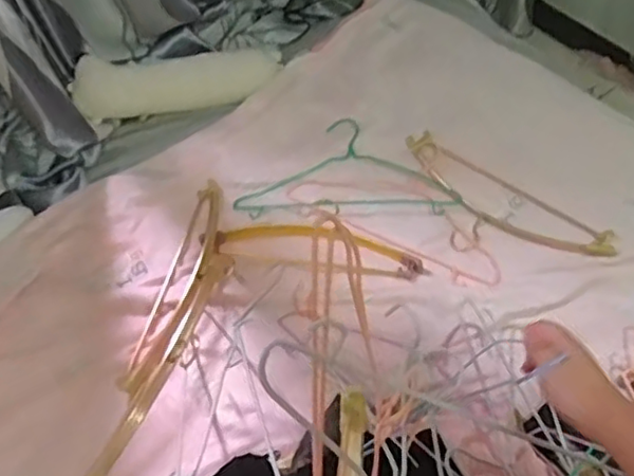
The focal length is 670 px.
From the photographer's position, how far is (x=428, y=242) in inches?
40.80

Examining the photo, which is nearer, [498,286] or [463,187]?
[498,286]

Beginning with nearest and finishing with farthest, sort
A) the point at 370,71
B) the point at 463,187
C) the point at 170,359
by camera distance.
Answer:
the point at 170,359 < the point at 463,187 < the point at 370,71

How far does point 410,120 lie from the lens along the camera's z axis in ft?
3.843

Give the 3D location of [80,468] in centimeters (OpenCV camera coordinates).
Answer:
(-32.6, 31.8, 94.7)

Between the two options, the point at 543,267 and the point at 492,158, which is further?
the point at 492,158

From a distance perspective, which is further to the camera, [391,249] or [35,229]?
[35,229]

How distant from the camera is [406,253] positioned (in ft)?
3.398

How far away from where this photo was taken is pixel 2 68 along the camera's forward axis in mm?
998

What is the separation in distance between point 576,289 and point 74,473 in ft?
2.448

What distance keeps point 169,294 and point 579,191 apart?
0.664 m

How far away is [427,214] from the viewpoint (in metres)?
1.056

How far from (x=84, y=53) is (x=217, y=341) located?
0.592 metres

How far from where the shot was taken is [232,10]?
4.286 feet

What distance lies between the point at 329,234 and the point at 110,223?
37.1 cm

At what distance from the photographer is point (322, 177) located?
1.153 m

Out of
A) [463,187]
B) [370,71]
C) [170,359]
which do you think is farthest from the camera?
[370,71]

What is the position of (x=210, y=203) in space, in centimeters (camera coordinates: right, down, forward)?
(-17.5, -5.7, 112.1)

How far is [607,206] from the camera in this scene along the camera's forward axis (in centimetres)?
100.7

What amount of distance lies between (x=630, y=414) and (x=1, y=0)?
97.2 centimetres

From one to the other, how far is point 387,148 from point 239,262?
32.0 cm

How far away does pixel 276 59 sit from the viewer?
1292 mm

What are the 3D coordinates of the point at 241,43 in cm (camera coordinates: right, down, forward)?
(-14.8, -38.1, 132.6)
